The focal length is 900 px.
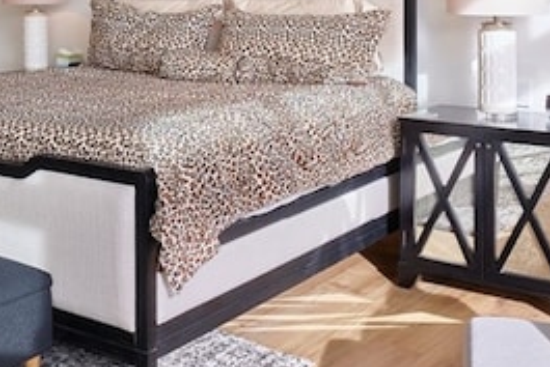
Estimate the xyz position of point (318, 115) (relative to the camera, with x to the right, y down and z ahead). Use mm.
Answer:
(167, -271, 3559)

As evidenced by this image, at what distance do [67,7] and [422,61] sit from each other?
8.15 ft

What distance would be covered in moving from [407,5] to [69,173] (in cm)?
226

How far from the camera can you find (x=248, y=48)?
4314 mm

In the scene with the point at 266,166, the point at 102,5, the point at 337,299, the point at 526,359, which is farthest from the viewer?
the point at 102,5

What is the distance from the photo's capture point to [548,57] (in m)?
4.26

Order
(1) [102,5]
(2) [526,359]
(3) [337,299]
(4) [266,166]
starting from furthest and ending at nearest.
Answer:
(1) [102,5] > (3) [337,299] > (4) [266,166] > (2) [526,359]

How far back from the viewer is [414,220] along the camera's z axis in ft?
12.9

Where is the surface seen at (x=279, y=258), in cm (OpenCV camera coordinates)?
(1, 27, 331)

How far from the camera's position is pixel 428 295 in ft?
12.6

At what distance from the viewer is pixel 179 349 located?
308 centimetres

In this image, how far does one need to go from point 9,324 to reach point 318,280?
5.72 ft

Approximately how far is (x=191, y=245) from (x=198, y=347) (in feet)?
2.04

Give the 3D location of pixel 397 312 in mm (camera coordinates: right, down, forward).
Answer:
(474, 503, 3625)

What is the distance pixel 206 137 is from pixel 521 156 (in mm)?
1383

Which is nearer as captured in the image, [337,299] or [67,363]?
[67,363]

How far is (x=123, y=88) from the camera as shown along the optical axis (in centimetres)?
399

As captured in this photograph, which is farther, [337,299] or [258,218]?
[337,299]

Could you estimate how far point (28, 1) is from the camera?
539cm

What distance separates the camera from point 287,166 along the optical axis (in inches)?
129

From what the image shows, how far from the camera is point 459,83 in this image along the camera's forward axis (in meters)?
4.48

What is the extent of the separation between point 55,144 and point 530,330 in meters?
1.52
